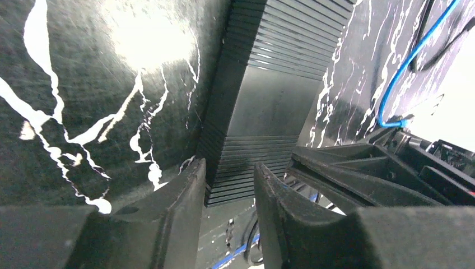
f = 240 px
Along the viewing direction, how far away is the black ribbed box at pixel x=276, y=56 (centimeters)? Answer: around 13 cm
